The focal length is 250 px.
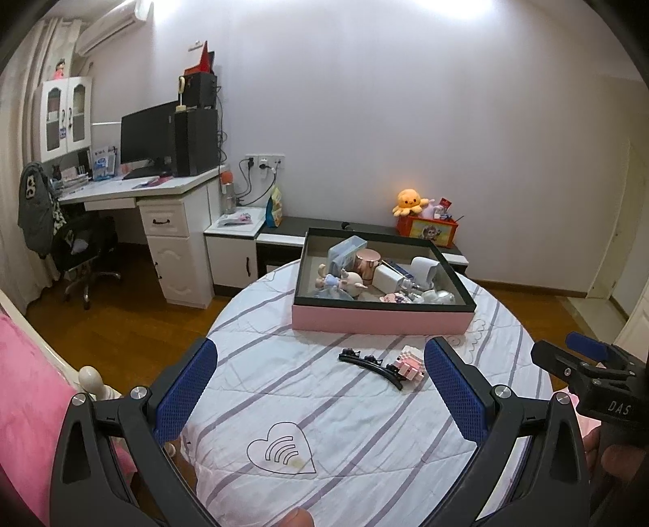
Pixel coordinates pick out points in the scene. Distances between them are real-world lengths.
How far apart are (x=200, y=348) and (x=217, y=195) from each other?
143.3cm

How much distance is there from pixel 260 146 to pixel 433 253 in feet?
4.092

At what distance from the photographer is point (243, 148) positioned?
136.5cm

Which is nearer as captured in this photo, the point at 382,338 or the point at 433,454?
the point at 433,454

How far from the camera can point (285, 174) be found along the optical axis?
143.5 cm

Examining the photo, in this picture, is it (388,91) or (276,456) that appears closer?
(276,456)

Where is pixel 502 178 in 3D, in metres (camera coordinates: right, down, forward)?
(1.251, -0.602, 1.285)

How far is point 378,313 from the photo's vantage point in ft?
1.086

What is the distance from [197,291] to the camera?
4.199 ft

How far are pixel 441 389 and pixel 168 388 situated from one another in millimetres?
104

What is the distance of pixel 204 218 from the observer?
48.67 inches

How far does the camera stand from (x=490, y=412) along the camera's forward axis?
5.4 centimetres

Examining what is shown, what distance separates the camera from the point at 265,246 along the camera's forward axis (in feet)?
4.205

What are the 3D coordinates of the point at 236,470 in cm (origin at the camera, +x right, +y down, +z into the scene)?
(-7.9, 19.7, 17.2)

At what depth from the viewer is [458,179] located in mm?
1347

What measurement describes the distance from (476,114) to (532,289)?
164.7 cm

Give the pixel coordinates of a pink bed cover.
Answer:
(29, 405)

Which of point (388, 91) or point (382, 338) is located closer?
point (382, 338)
